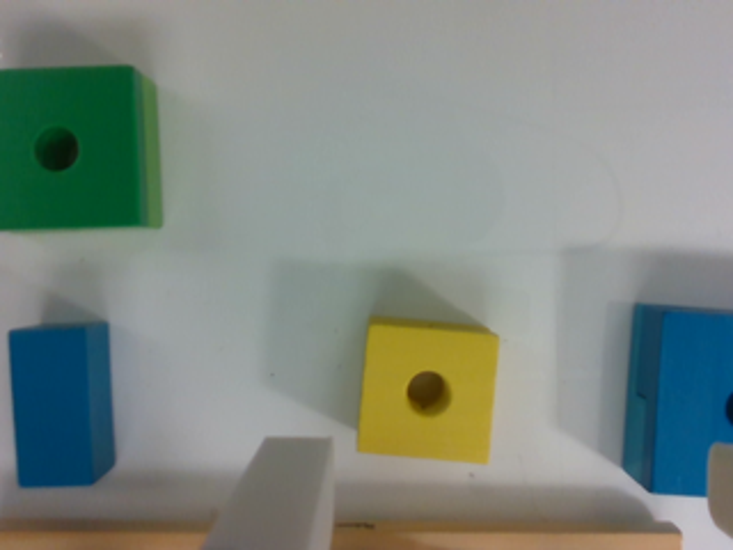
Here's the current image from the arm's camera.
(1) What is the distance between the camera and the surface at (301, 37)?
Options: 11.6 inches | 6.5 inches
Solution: 11.6 inches
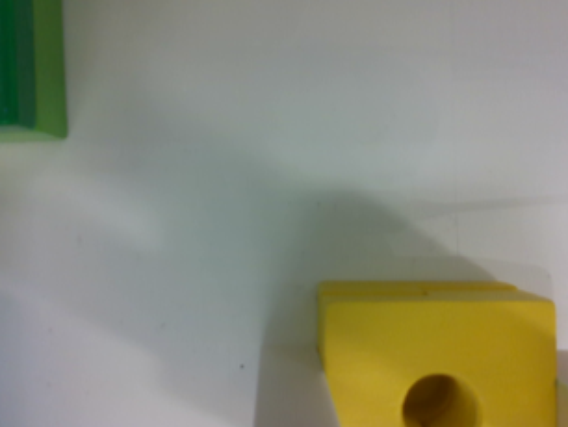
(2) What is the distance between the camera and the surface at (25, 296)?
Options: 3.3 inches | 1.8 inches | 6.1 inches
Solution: 6.1 inches
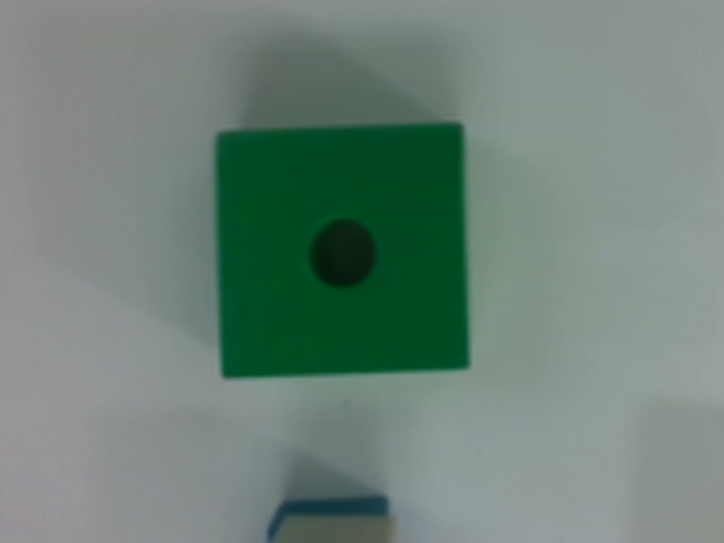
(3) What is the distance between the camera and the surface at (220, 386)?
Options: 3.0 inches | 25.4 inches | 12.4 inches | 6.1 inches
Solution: 12.4 inches
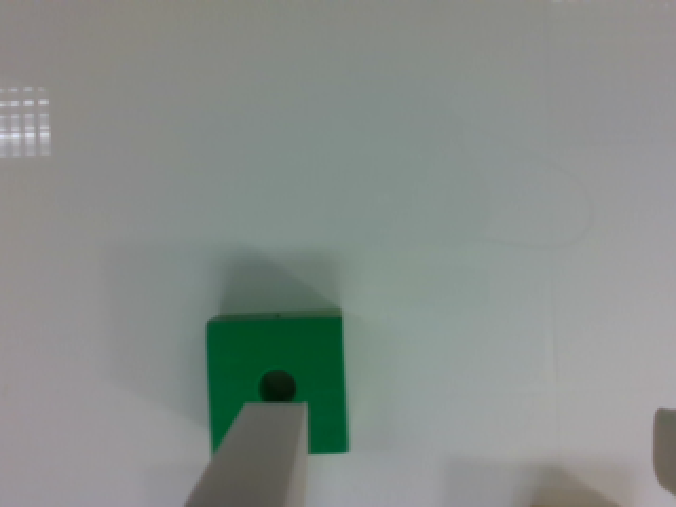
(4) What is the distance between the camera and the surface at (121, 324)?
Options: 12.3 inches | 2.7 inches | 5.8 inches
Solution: 12.3 inches
